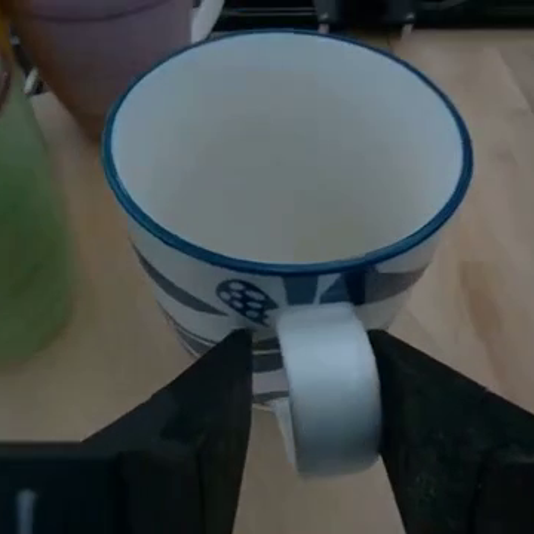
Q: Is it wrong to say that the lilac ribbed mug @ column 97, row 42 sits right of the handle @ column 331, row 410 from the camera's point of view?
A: Yes.
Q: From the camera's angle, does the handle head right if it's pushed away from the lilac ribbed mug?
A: Yes.
